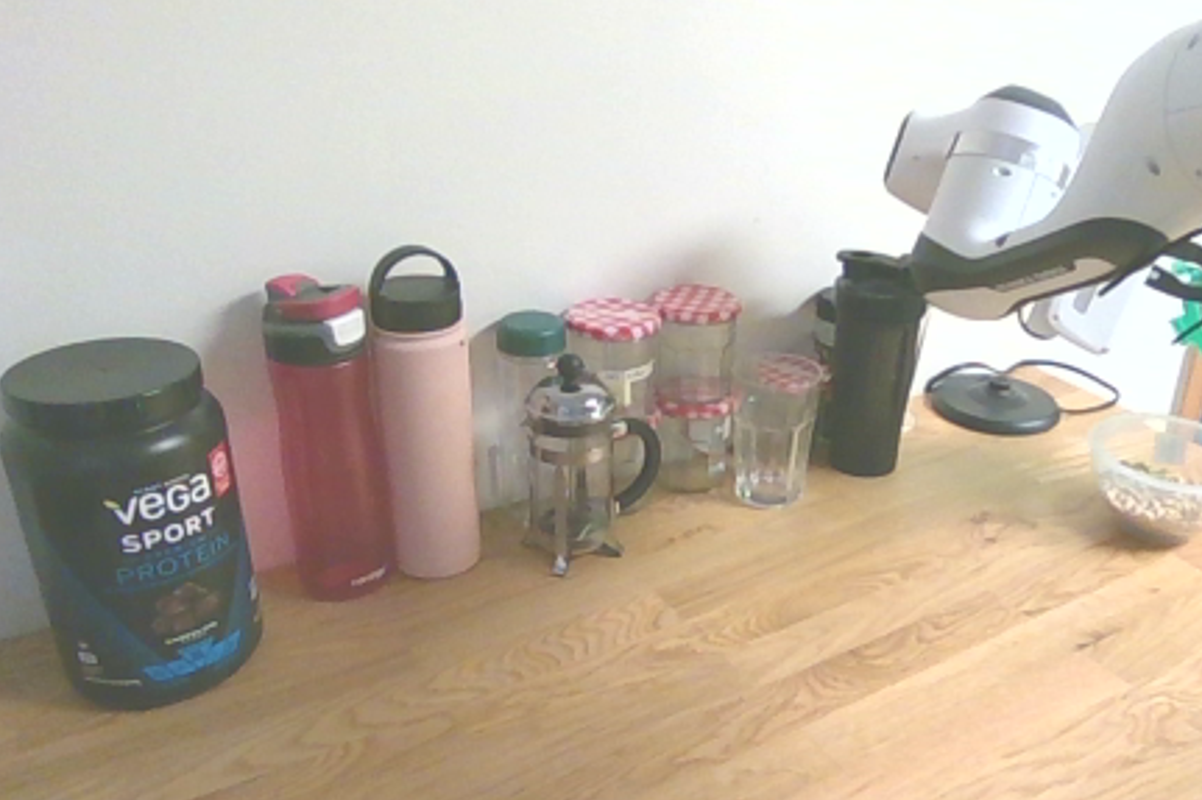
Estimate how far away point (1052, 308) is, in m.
0.973
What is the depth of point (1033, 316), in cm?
98.9
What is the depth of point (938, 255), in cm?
83.2
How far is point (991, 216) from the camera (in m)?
0.822
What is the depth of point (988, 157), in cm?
82.5
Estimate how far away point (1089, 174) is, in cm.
64.9
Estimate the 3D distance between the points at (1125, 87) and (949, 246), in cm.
23.4
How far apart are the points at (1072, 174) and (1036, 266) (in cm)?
7.5
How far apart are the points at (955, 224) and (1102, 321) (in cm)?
22.4
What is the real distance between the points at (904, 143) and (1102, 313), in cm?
23.8
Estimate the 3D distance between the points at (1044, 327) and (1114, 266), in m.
0.305
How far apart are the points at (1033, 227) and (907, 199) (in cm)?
24.2
